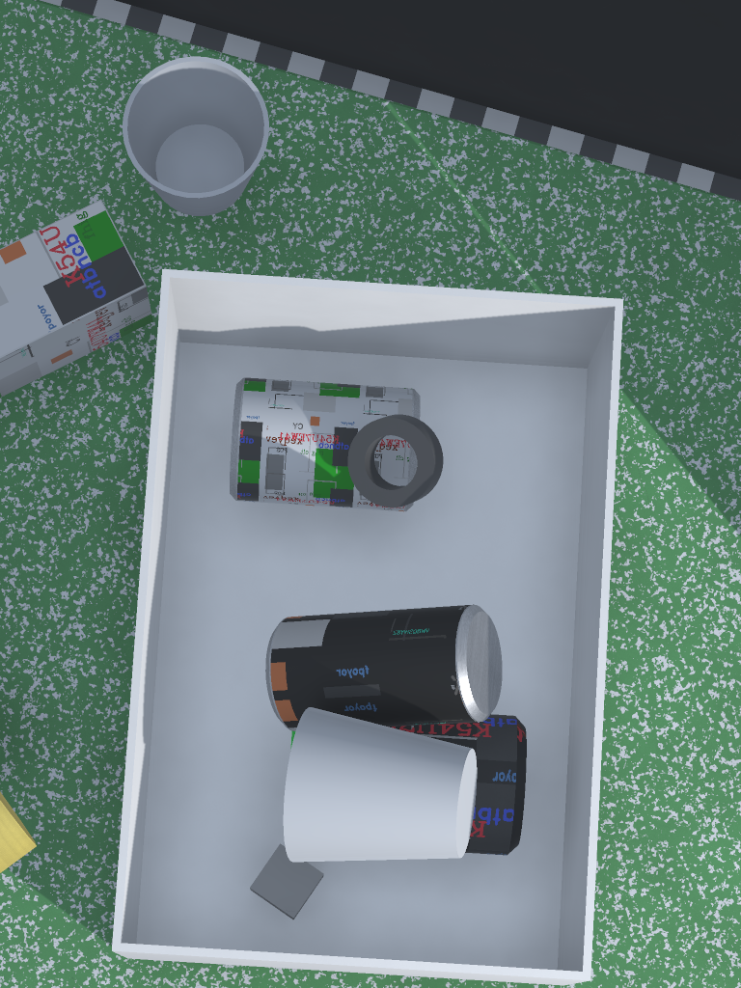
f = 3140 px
What's the camera's distance to the spot at (506, 744)? Report lengths in feet. Leave out the unit. Answer: 6
How far is the can at (314, 441) from me, looking through this camera? Report lengths in feet. Leave out the unit. Answer: 6
Depth estimate for the spot at (340, 368), please. Report lengths in feet. Leave out the unit. Answer: 6
Give me the direct distance from the cup at (375, 792) to the spot at (437, 409). Report lengths in feet. Leave out the unit. Answer: 1
At what distance from the camera does the spot at (492, 449) appear? Report lengths in feet. Leave out the unit. Answer: 6
